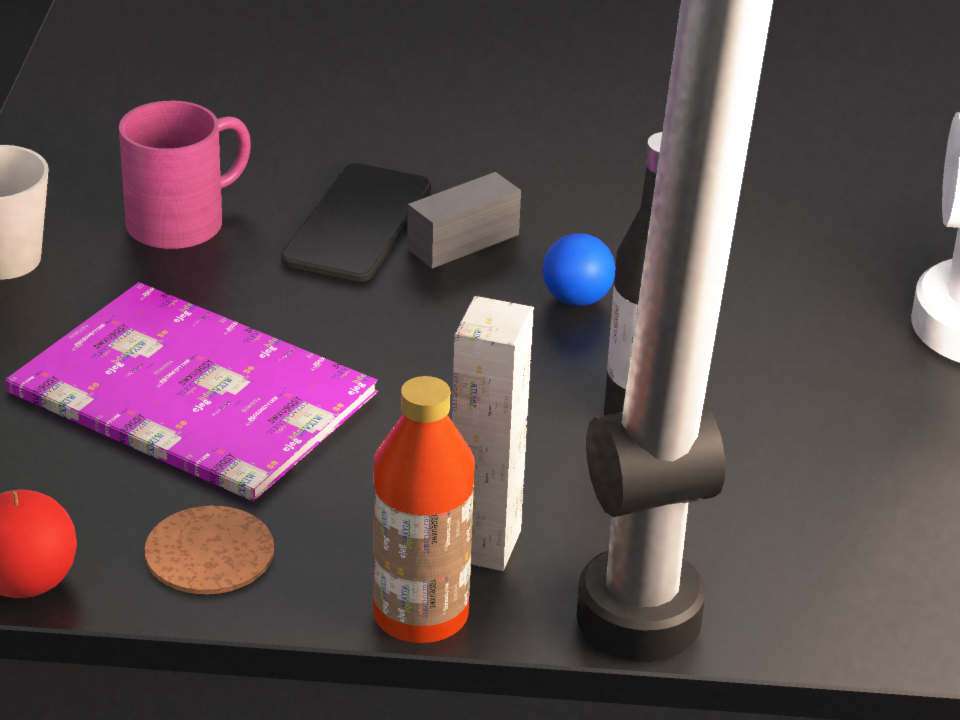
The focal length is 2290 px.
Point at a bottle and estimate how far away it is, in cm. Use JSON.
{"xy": [422, 519], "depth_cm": 142.3}
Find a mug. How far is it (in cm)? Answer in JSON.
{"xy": [176, 172], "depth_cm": 180.7}
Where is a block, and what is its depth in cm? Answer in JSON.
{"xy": [463, 219], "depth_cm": 183.0}
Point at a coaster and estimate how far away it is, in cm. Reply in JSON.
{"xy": [209, 549], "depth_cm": 154.6}
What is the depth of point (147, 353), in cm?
171.2
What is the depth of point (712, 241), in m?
1.285
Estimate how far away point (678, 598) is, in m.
1.475
